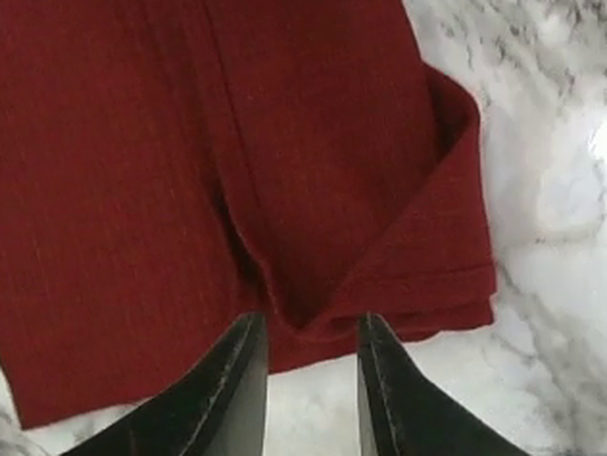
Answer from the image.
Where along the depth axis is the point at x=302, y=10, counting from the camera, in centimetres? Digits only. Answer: 21.8
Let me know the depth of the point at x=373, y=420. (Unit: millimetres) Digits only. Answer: 97
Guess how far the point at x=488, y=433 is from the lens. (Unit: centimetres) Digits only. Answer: 8.7
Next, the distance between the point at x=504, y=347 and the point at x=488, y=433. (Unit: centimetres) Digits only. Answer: 15.2
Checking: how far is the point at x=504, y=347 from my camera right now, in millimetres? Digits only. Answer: 234
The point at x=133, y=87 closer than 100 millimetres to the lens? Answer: no
